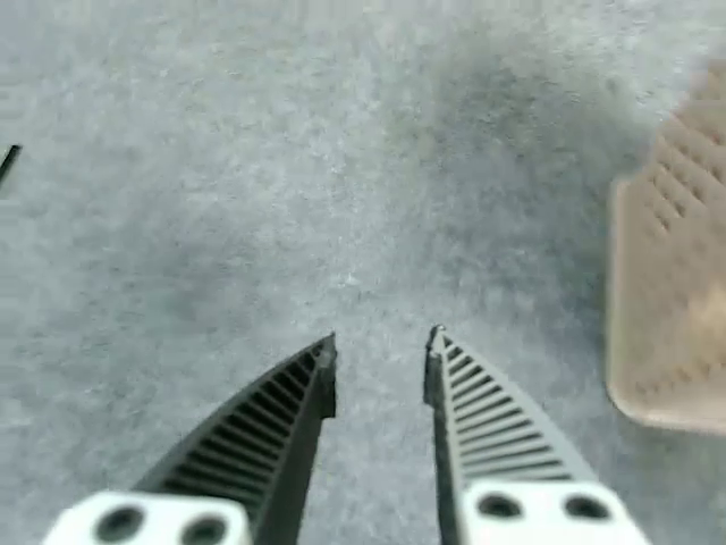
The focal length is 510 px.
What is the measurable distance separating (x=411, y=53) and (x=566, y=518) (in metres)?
0.334

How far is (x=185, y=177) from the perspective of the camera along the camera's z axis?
34.8cm

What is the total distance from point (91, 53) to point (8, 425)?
27.8 centimetres

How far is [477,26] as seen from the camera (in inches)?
13.81

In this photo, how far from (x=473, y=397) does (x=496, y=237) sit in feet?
0.684

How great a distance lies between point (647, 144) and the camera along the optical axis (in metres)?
0.304

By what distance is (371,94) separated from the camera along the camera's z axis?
347mm

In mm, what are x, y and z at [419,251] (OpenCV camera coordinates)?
(33, -12, 305)

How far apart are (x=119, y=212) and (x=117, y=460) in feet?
0.520

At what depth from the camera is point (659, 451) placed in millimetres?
250

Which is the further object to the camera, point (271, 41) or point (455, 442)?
point (271, 41)

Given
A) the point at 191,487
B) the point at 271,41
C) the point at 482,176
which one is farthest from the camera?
the point at 271,41

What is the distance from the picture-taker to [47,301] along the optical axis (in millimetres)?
333

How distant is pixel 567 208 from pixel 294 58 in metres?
0.215

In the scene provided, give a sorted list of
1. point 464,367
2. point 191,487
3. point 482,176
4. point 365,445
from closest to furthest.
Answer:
point 191,487 < point 464,367 < point 365,445 < point 482,176

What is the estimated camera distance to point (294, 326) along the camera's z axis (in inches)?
11.84

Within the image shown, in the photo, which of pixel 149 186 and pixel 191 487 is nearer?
pixel 191 487

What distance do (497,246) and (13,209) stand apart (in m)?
0.333

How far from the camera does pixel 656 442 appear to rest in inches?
9.91

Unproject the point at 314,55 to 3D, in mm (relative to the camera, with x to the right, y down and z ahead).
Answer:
(-35, -154, 365)

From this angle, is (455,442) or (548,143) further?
(548,143)

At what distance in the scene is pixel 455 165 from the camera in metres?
0.320

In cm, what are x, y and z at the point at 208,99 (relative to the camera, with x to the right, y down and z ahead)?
(-11.1, -12.3, 36.8)
